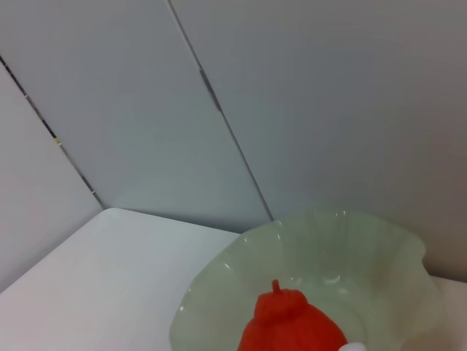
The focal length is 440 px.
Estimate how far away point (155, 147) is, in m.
0.57
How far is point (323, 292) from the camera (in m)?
0.42
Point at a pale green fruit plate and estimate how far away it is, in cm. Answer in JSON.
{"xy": [355, 266], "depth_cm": 41.1}
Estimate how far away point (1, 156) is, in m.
0.68
